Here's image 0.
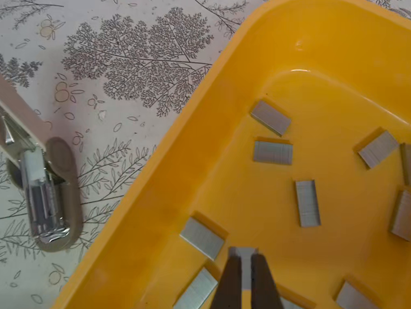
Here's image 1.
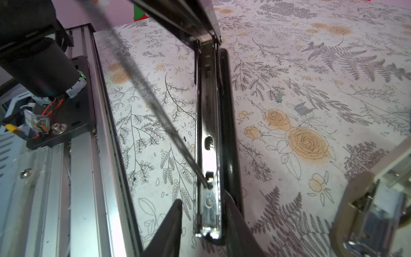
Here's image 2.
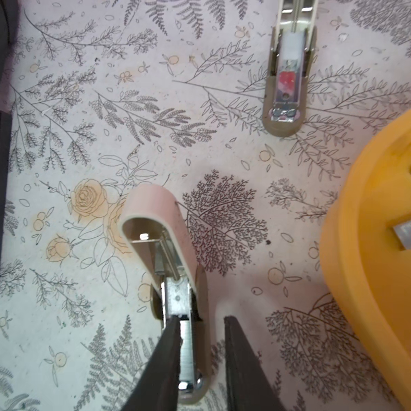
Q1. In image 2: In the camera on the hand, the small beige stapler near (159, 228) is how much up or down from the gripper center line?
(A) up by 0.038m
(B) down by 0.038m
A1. A

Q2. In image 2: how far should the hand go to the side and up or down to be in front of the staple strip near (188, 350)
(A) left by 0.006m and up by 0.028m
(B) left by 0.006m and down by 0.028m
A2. B

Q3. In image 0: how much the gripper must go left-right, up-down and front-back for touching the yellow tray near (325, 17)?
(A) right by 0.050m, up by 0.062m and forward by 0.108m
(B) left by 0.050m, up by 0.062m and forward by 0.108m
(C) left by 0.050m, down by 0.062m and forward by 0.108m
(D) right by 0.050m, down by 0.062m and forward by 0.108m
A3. A

